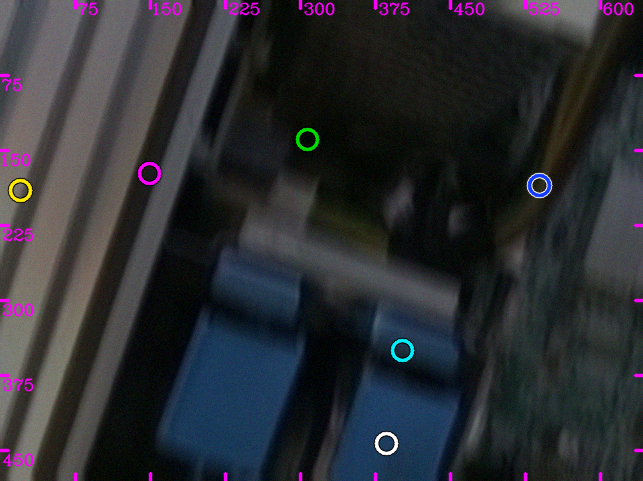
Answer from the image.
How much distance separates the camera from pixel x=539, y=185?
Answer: Looks like 25.5 centimetres.
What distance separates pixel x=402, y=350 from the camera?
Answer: It's roughly 17.8 centimetres from the lens.
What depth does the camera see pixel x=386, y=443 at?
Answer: It's roughly 18.0 centimetres from the lens.
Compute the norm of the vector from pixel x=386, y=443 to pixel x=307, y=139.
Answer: Estimated: 9.8 centimetres.
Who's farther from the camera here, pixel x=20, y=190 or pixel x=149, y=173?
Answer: It would be pixel x=20, y=190.
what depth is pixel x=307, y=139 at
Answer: Estimated at 25.1 centimetres.
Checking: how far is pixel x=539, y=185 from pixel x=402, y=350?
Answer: approx 9.5 centimetres
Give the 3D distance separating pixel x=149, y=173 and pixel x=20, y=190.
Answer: Around 18.3 centimetres.
